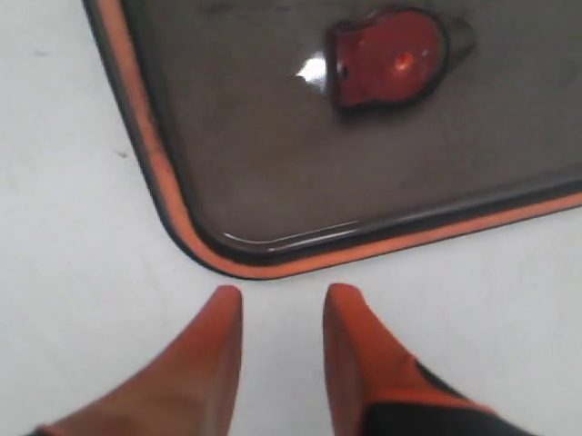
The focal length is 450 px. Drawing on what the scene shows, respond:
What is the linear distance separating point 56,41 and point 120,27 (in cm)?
2.1

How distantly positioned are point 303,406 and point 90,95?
0.179 metres

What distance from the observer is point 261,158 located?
0.552 ft

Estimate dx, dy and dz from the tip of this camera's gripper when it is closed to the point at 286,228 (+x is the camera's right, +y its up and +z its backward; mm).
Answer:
(-1, 20, -64)

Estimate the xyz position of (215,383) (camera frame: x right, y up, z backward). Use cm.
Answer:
(-1.3, -3.2, -7.8)

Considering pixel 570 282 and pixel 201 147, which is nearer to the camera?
pixel 201 147

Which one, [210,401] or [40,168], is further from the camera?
[40,168]

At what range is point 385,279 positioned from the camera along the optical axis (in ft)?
0.673

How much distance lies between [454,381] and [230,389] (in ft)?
0.611

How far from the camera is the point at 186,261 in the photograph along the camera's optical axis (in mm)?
182

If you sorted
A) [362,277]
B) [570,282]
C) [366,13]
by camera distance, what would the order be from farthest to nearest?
[570,282] → [362,277] → [366,13]

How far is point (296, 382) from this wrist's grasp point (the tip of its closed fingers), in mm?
119

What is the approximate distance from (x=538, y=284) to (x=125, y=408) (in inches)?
8.45

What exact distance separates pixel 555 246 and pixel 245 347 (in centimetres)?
15.2

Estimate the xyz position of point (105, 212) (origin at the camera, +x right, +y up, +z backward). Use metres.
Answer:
(-0.068, -0.005, -0.167)

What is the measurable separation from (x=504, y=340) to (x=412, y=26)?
173 mm

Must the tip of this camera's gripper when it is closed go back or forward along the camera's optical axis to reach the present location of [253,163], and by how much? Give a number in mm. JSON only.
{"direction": "forward", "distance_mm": 49}

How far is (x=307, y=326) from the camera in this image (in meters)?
0.209

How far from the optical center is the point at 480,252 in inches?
8.14

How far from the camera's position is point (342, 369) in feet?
0.314

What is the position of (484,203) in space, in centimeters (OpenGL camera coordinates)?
(8.3, -0.2, -19.2)

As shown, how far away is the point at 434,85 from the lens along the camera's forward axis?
0.165m

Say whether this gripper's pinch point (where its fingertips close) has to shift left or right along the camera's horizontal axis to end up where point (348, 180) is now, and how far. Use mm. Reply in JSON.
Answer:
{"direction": "right", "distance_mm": 24}

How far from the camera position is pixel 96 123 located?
0.152 m

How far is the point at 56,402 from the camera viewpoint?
205 millimetres

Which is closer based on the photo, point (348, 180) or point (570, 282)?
point (348, 180)

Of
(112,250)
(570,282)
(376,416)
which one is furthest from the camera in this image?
(570,282)
